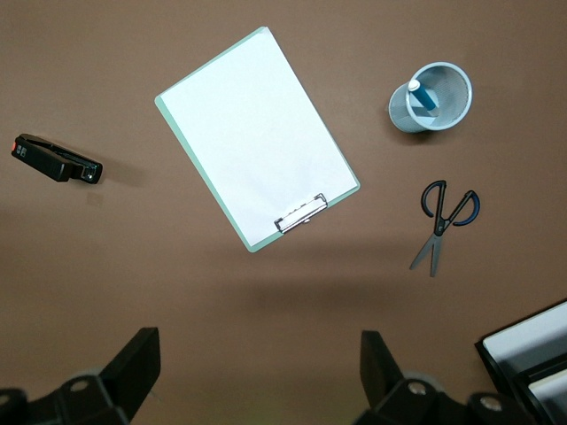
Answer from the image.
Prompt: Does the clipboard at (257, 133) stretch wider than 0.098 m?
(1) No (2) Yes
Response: (2) Yes

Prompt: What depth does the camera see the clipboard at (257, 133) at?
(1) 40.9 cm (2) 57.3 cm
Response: (2) 57.3 cm

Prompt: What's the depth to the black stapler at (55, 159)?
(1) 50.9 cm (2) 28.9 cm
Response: (1) 50.9 cm

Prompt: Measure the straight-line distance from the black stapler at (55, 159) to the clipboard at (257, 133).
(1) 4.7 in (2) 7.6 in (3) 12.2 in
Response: (3) 12.2 in

